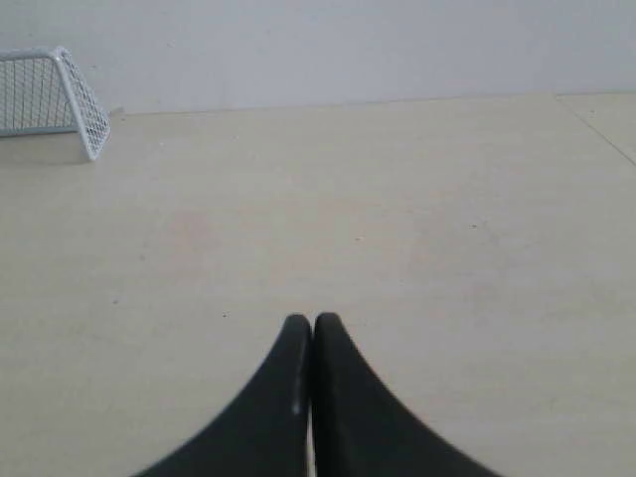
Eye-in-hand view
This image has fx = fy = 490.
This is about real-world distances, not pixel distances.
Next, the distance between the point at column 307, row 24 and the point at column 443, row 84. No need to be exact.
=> 20 centimetres
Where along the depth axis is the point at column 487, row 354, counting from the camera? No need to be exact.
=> 33 centimetres
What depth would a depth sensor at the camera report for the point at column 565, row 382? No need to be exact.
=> 31 centimetres
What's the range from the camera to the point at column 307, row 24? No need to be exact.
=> 60 centimetres
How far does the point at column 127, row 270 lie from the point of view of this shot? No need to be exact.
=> 41 centimetres
